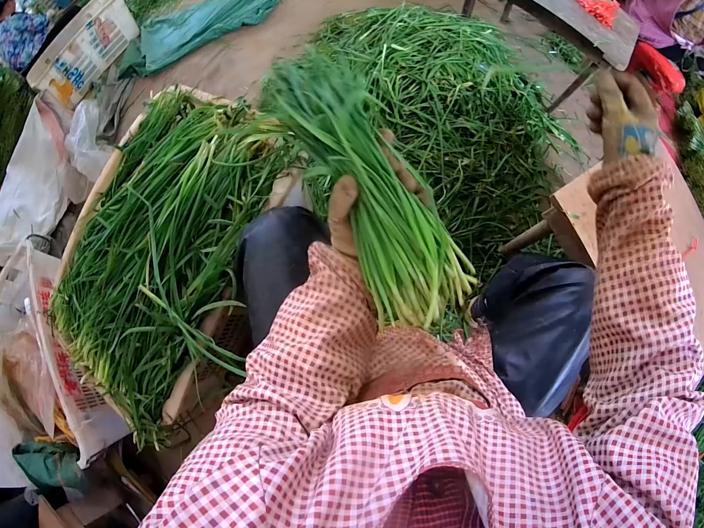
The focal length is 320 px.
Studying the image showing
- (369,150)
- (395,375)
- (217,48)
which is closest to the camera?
(369,150)

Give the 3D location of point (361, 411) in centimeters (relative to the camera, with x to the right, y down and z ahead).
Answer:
(0.7, 13.2, 26.1)

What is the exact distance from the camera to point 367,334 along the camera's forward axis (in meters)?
0.361

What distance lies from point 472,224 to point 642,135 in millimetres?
629

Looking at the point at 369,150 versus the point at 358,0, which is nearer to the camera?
the point at 369,150

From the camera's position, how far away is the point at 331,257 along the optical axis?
0.340 meters

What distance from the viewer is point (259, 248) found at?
1.329 feet

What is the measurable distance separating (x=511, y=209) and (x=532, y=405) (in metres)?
0.640

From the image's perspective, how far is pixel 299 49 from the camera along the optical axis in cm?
98.5

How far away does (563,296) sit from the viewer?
39.8 centimetres

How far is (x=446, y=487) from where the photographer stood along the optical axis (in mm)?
174

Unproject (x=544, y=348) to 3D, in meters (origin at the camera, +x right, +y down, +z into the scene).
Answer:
(0.275, 0.122, 0.380)

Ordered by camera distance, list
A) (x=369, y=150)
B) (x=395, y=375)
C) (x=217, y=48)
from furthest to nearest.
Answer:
(x=217, y=48) > (x=395, y=375) > (x=369, y=150)

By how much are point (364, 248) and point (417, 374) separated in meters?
0.164

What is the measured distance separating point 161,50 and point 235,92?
2.047 feet

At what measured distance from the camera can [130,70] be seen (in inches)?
39.76

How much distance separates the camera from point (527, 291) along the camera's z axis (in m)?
0.446

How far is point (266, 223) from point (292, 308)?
13.7 centimetres

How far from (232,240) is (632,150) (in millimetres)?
519

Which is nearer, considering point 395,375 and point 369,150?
point 369,150

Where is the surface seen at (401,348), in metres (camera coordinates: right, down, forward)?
(0.067, 0.116, 0.419)

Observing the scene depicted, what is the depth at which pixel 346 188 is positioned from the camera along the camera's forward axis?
0.959 feet
